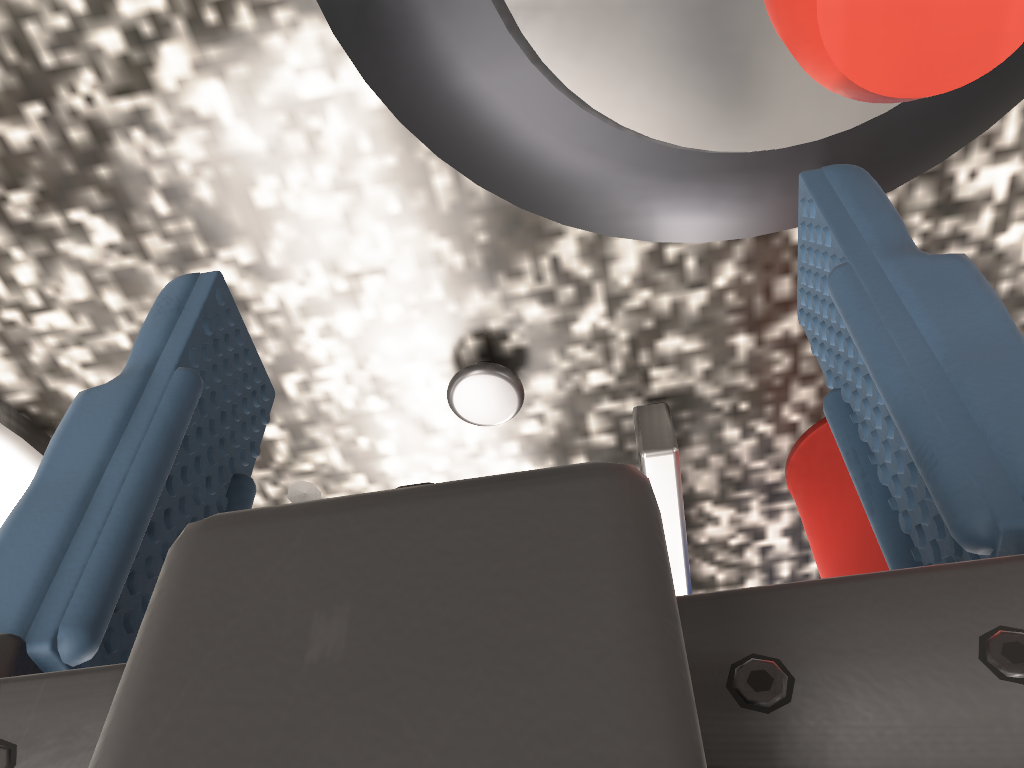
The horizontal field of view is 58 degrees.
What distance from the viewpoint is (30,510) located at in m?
0.113

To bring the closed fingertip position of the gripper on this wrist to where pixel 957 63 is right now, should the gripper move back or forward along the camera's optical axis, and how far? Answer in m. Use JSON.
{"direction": "back", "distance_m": 0.054}

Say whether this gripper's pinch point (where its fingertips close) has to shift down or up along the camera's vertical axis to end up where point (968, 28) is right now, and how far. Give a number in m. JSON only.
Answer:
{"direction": "up", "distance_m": 0.023}

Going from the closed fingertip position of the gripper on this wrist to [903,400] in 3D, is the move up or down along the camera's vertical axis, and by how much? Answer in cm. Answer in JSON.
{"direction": "down", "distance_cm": 1.8}

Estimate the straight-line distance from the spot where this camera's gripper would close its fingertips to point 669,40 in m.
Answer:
0.058

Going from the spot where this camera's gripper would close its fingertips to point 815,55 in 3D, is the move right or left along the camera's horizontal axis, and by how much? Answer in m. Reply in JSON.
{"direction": "right", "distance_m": 0.034}

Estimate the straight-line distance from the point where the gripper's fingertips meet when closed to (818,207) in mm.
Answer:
51

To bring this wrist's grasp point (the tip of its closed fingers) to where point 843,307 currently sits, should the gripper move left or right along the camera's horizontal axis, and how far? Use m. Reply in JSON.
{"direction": "right", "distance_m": 0.042}

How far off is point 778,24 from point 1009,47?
2.5 cm

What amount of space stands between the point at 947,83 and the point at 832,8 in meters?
0.017

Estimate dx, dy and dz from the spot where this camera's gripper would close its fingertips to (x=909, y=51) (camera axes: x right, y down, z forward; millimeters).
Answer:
(44, -21, -55)

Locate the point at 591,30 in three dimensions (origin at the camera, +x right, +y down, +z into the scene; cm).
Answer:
(1.5, -6.6, 17.1)

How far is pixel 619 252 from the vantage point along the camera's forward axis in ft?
0.861

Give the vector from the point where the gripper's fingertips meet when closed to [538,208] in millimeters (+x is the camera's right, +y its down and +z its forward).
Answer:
(6, -29, 77)

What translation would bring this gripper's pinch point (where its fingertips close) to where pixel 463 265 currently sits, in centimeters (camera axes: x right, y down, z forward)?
(-1.5, -1.8, 10.8)

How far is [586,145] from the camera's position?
0.215m

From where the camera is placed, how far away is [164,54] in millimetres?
227

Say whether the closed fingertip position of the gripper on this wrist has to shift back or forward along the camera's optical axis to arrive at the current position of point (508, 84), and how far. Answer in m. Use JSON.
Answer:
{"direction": "forward", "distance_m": 0.048}

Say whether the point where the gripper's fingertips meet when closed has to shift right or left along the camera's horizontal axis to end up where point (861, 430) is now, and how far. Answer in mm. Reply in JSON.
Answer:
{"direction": "right", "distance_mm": 48}
